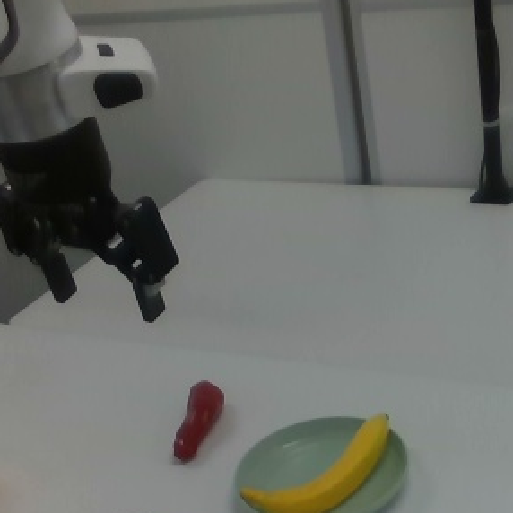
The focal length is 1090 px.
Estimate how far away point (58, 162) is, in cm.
76.6
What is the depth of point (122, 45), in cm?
77.5
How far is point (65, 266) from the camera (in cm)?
89.8
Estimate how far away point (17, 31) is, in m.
0.696
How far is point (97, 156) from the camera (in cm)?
78.9
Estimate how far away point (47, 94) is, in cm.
73.0
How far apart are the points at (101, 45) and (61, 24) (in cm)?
4.4
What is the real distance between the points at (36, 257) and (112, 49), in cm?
18.8
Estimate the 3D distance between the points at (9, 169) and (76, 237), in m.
0.070
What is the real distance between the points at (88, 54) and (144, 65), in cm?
3.8
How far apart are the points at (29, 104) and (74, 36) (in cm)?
6.1
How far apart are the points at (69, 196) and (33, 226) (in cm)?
11.3
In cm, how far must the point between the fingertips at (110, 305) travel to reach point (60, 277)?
4.9
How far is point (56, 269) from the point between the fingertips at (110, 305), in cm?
5.3
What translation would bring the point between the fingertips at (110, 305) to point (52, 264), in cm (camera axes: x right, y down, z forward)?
-4.5, -3.3, -0.6
